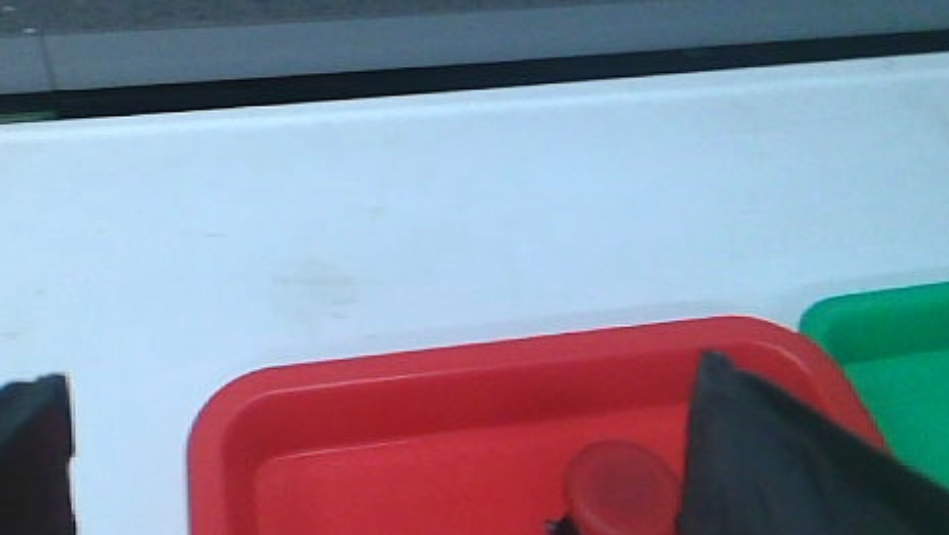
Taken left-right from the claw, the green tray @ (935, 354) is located 254 mm to the right.
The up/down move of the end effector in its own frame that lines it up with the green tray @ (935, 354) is 146 mm down.
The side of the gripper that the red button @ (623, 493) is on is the right.
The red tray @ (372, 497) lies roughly 283 mm from the fingertips.
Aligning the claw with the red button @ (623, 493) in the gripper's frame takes 79 mm to the right and 120 mm down.
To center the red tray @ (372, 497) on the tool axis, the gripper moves 2 mm to the right and 167 mm down.
